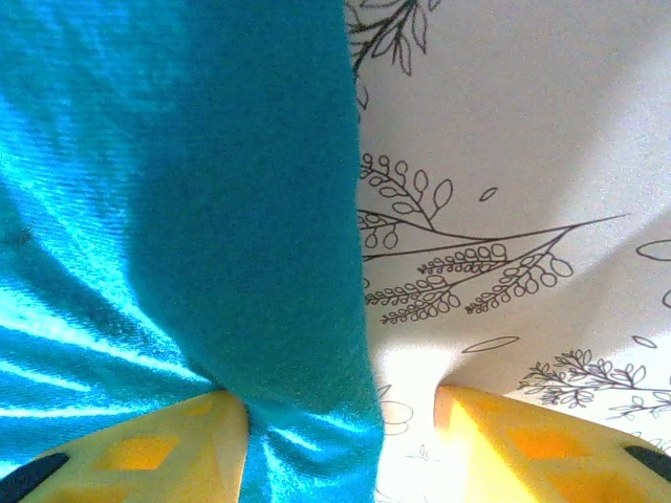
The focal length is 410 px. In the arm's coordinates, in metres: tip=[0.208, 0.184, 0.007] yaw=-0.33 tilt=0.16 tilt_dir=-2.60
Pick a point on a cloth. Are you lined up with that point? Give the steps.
Cloth: at (180, 250)
Spot straight below the gripper: (343, 407)
Gap right in the picture: about -0.024 m
Gap up in the picture: about 0.047 m
Picture right, in the arm's axes = (cos(yaw), sin(yaw)) = (cos(-0.33), sin(-0.33)) = (0.946, -0.324)
Picture up, in the arm's axes = (-sin(yaw), cos(yaw)) = (0.324, 0.946)
Move = gap right * picture right + gap up * picture up = -0.024 * (0.946, -0.324) + 0.047 * (0.324, 0.946) = (-0.007, 0.052) m
Target = tip + move = (0.208, 0.184) + (-0.007, 0.052) = (0.201, 0.236) m
Length of the move = sqrt((-0.007)^2 + 0.052^2) = 0.052 m
Lined up (within 0.02 m)? 0.052 >= 0.02, so no
